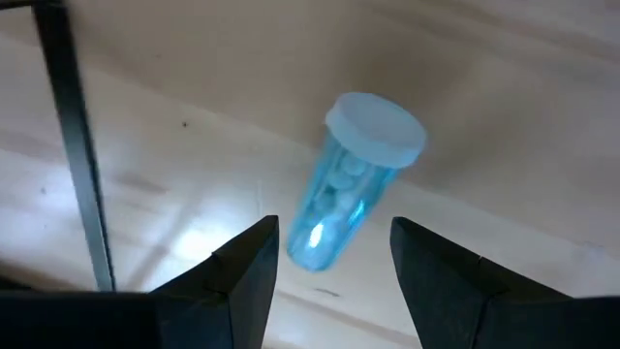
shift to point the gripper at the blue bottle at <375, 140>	Right: 0.5 centimetres, up: 3.9 centimetres
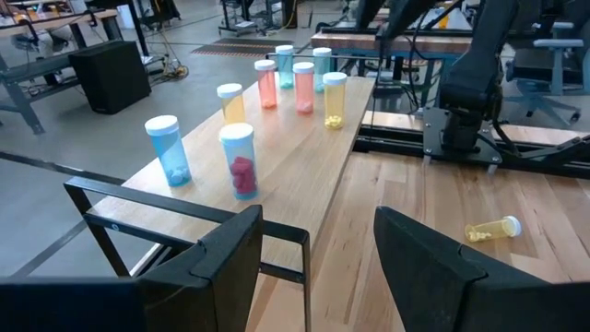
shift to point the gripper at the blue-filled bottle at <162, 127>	Left: 12.0 centimetres, up: 0.4 centimetres
